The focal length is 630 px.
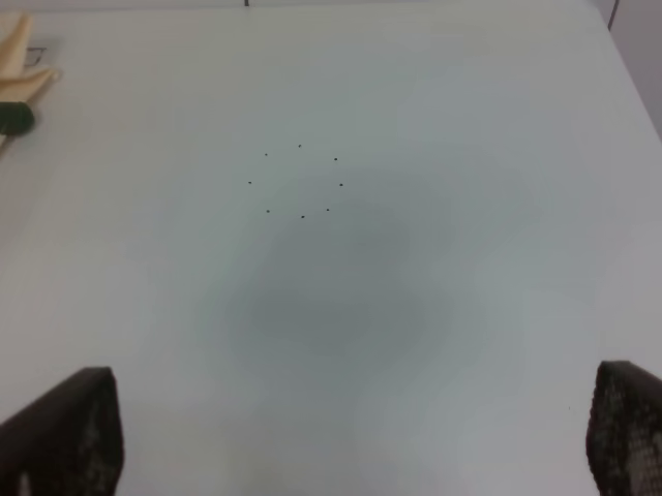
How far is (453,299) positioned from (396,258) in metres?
0.052

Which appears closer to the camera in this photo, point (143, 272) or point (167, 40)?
point (143, 272)

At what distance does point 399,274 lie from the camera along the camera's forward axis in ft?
1.475

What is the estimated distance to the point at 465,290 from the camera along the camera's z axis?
1.443 ft

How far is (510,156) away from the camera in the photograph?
534 millimetres

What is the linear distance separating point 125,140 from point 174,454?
294mm

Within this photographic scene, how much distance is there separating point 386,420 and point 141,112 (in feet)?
1.187

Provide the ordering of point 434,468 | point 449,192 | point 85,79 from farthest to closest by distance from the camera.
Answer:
1. point 85,79
2. point 449,192
3. point 434,468

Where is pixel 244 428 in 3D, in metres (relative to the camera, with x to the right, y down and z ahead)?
(-0.052, 0.106, 0.372)

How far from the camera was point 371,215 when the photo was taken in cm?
48.8

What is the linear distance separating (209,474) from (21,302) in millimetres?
186

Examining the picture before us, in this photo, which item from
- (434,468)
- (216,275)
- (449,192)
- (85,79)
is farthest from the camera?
(85,79)

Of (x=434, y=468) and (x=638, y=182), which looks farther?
(x=638, y=182)

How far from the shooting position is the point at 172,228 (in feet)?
1.569

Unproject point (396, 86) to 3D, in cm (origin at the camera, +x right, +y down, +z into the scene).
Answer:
(6.0, -15.5, 60.1)

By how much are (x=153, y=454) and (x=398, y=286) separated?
0.191 m

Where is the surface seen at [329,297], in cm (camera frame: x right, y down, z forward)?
(-0.3, 3.3, 43.6)

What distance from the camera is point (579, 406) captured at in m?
0.382

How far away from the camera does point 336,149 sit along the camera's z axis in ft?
1.769

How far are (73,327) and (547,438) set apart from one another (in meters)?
0.305

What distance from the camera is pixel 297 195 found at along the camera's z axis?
50.2cm

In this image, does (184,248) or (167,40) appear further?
(167,40)

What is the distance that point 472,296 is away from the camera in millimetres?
437
